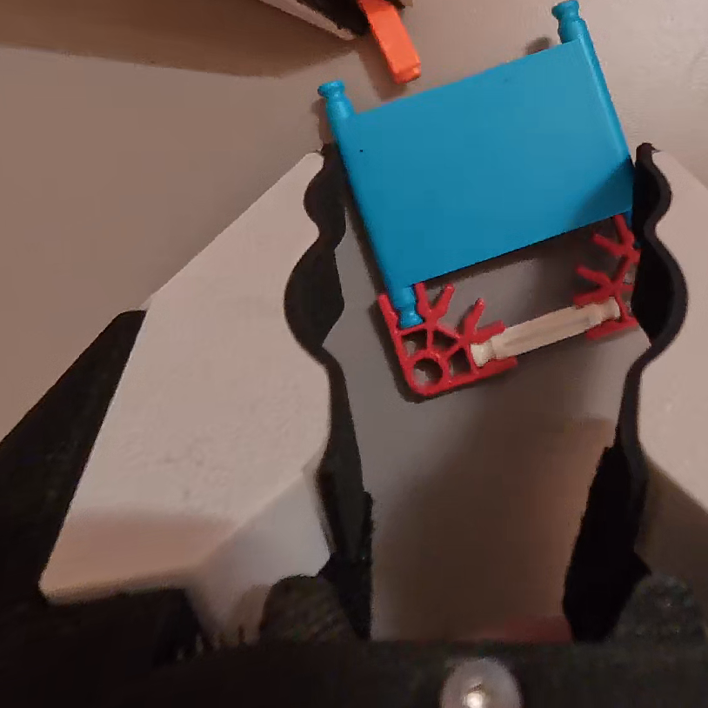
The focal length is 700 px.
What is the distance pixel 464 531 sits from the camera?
162mm

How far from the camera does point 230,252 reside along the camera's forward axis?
104mm

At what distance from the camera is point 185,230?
0.160 metres

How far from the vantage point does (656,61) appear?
14.3 centimetres

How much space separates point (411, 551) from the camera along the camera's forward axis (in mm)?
164

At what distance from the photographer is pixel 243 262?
0.102 metres

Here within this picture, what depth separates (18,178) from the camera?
0.162m

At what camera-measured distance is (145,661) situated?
0.213ft
